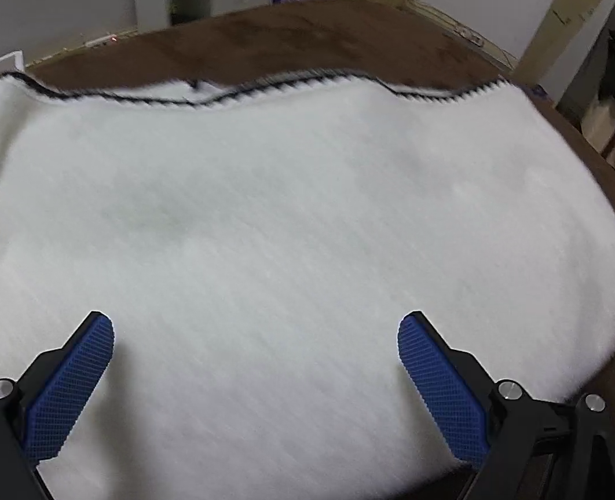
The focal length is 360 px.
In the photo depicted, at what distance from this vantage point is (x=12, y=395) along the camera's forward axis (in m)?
0.054

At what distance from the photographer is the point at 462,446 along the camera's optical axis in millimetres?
73

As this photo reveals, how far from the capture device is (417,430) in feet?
0.471

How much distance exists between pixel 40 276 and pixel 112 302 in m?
0.045

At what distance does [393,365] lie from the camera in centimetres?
16.0

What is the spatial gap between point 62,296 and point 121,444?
0.255 feet

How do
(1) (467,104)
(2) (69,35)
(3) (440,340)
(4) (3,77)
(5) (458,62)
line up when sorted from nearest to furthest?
(3) (440,340), (4) (3,77), (1) (467,104), (5) (458,62), (2) (69,35)

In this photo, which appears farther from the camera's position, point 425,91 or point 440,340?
point 425,91

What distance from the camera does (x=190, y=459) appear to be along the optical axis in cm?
11.9

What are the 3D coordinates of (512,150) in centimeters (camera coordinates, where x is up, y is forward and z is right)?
(8.6, 28.4, 19.5)

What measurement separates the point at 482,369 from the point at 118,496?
13.5 centimetres

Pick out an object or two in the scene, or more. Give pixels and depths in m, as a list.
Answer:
- large white fluffy fleece garment [249,250]: 0.180 m

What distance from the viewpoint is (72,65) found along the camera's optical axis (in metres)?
0.256

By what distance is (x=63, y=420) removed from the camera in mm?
68

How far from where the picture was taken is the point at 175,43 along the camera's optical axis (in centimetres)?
30.2

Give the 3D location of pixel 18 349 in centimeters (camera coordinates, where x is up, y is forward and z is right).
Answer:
(-5.1, 12.0, -13.1)

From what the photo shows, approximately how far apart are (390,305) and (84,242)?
6.42 inches

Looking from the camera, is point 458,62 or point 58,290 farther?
point 458,62
